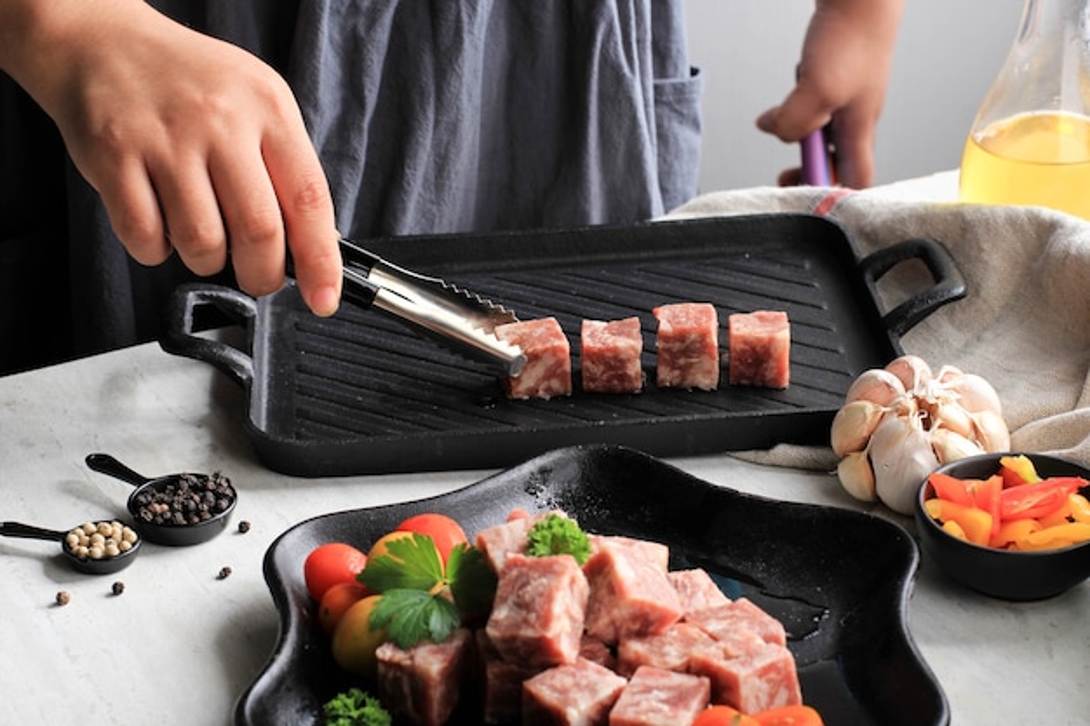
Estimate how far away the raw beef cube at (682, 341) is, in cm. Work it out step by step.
Opposite edges: (686, 302), (686, 389)
Actual size ≈ 4.0 cm
Size in pixels = 389 - 302 = 87 px
Focal length ≈ 2420 px
Distance = focal length × actual size / size in pixels = 2420 × 4.0 / 87 = 111.3 cm
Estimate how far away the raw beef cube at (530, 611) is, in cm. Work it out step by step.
Opposite edges: (535, 557), (535, 669)
Actual size ≈ 4.3 cm
Size in pixels = 669 - 557 = 112 px
Distance = focal length × actual size / size in pixels = 2420 × 4.3 / 112 = 92.9 cm
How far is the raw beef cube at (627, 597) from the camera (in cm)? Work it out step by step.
Opposite edges: (614, 537), (614, 644)
Actual size ≈ 4.2 cm
Size in pixels = 644 - 537 = 107 px
Distance = focal length × actual size / size in pixels = 2420 × 4.2 / 107 = 95.0 cm
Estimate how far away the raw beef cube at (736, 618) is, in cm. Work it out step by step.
Opposite edges: (684, 619), (783, 627)
Actual size ≈ 3.9 cm
Size in pixels = √((783 - 684)² + (627 - 619)²) = 99 px
Distance = focal length × actual size / size in pixels = 2420 × 3.9 / 99 = 95.3 cm
